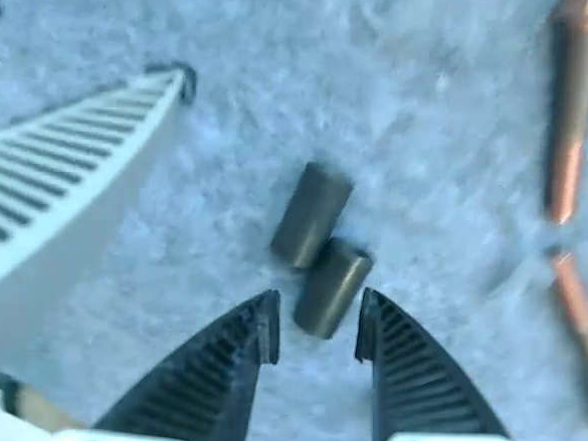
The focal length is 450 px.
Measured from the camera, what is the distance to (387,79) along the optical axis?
15.2 centimetres

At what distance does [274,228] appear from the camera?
0.169 m

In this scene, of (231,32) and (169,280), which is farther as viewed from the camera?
(169,280)

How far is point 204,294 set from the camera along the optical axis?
17.9 centimetres

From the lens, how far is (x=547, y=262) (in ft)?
0.511

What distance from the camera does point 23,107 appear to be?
0.568ft

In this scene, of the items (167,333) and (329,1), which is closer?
(329,1)

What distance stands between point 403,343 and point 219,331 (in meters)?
0.043

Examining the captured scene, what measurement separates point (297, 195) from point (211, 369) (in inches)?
2.90

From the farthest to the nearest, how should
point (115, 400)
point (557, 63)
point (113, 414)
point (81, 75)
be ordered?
point (115, 400), point (81, 75), point (557, 63), point (113, 414)

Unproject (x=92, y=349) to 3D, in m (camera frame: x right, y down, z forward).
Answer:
(-0.083, 0.053, 0.191)

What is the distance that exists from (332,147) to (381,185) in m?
0.022

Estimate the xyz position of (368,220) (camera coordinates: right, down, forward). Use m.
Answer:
(0.027, 0.000, 0.163)

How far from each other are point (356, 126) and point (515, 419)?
0.416 ft

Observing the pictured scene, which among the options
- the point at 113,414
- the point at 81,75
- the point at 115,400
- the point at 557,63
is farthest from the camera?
the point at 115,400

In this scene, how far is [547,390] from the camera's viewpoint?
0.167 meters

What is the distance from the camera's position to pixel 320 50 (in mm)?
153

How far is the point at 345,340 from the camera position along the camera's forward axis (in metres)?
0.175

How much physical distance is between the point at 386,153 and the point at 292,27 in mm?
53

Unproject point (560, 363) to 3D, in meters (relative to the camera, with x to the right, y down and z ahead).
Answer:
(0.098, 0.053, 0.164)

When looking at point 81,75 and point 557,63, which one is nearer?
point 557,63

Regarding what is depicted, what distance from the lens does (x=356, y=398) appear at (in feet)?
0.589

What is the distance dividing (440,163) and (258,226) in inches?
2.72
